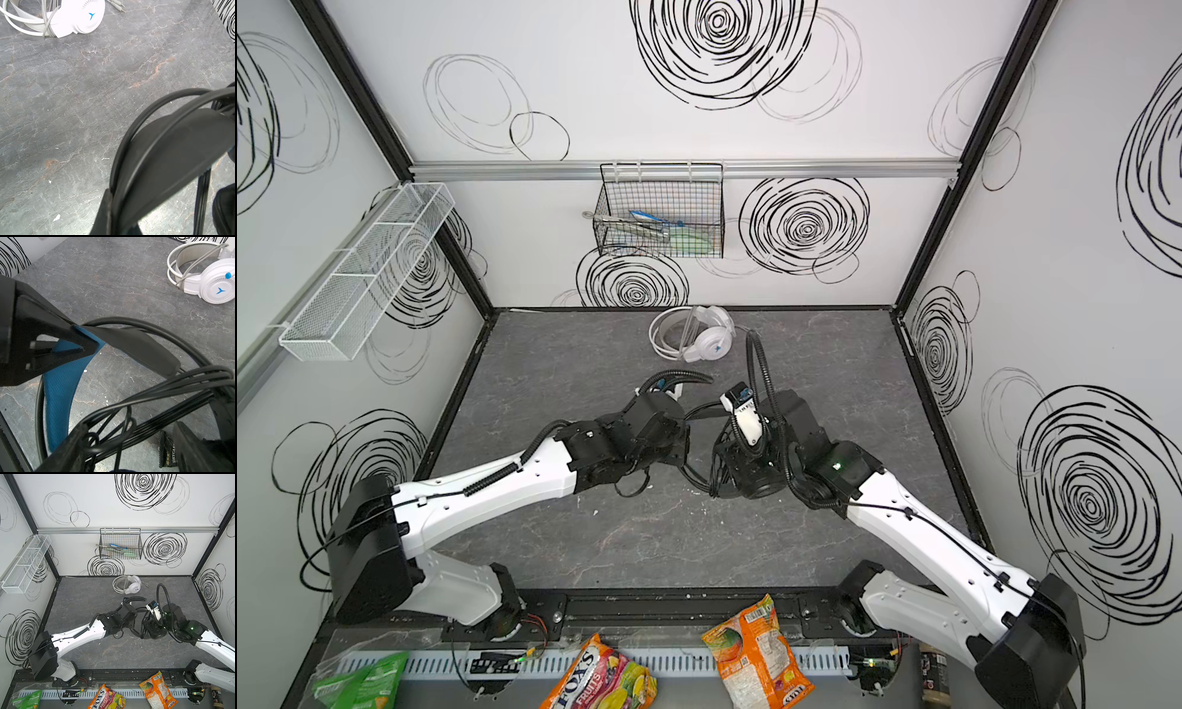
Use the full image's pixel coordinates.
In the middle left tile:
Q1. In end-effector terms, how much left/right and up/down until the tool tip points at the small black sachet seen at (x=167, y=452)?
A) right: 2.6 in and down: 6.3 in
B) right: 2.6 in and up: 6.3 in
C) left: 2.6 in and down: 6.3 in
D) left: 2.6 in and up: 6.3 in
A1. A

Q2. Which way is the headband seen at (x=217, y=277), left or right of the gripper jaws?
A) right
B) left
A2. A

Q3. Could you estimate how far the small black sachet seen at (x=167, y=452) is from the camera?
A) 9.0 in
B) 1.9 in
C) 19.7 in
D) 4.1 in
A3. A

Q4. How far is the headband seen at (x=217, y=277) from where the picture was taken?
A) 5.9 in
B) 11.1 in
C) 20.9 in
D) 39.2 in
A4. B

